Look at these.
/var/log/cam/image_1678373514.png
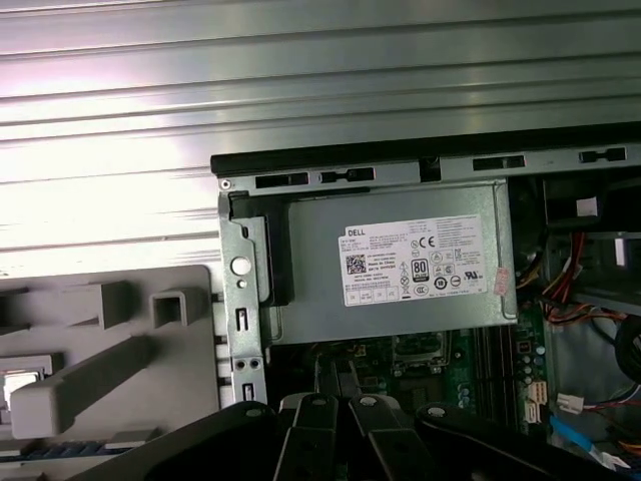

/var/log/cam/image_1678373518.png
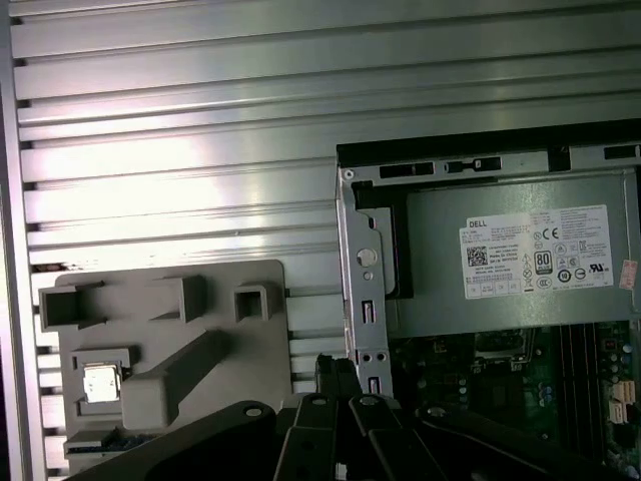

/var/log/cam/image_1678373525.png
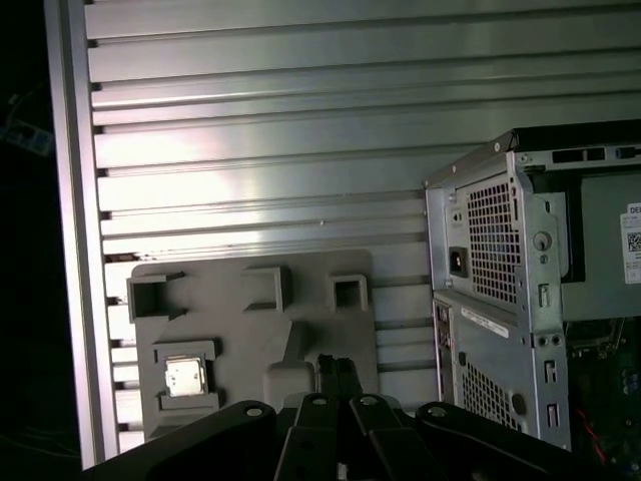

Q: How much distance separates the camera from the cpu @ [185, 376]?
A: 34.9 cm
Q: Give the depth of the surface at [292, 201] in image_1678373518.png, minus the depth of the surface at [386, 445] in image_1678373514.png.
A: 28.1 cm
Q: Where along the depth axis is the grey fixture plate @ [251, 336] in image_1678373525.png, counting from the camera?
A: 36.1 cm
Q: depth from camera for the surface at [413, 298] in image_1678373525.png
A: 36.7 cm
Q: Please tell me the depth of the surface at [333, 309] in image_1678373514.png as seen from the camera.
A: 21.4 cm
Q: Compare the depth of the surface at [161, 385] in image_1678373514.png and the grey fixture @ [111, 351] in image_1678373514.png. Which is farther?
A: the surface at [161, 385] in image_1678373514.png
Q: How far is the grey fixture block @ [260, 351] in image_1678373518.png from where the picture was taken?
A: 36.7 cm
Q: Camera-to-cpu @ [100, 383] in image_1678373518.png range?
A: 35.9 cm
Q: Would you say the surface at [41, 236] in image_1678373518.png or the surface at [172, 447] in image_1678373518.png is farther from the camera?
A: the surface at [41, 236] in image_1678373518.png
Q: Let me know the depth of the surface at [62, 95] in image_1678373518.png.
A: 37.7 cm
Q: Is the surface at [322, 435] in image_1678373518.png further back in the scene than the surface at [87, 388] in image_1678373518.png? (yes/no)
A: no
